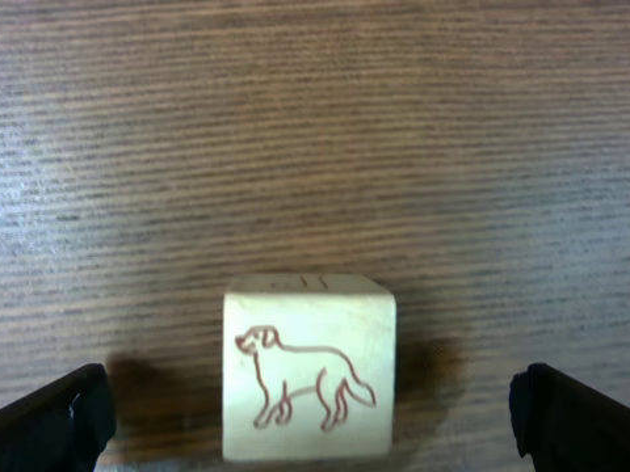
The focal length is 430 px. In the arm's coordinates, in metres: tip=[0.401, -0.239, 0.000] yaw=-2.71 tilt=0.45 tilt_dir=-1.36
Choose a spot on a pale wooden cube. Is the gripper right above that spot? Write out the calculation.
Pale wooden cube: at (310, 321)
Spot straight below the gripper: (314, 387)
Error right in the picture ≈ -0.003 m
Error up in the picture ≈ 0.020 m
Picture right, in the arm's axes = (cos(yaw), sin(yaw)) = (cos(-2.71), sin(-2.71)) = (-0.908, -0.418)
Picture up, in the arm's axes = (-sin(yaw), cos(yaw)) = (0.418, -0.908)
Move = error right × picture right + error up × picture up = -0.003 × (-0.908, -0.418) + 0.020 × (0.418, -0.908) = (0.011, -0.017) m
Target = tip + move = (0.401, -0.239) + (0.011, -0.017) = (0.412, -0.256) m
Length of the move = √(0.011² + (-0.017)²) = 0.02025 m
Lined up (within 0.02 m)? 0.02025 ≥ 0.02, so no
